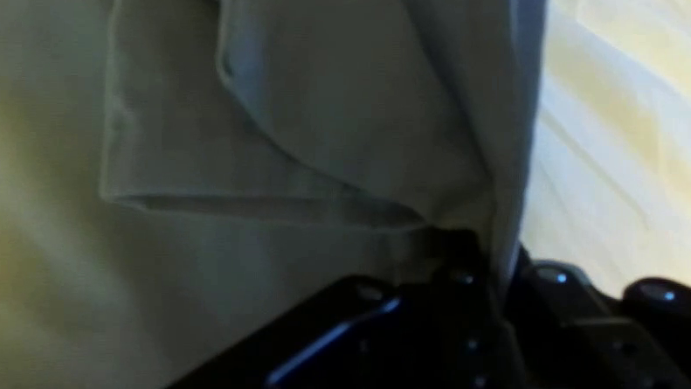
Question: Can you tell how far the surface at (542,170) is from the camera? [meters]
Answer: Roughly 0.261 meters from the viewpoint.

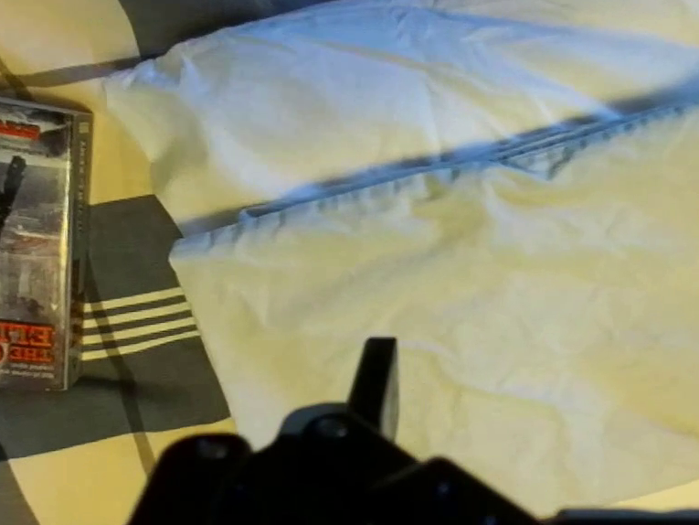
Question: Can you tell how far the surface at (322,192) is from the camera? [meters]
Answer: Roughly 0.382 meters from the viewpoint.

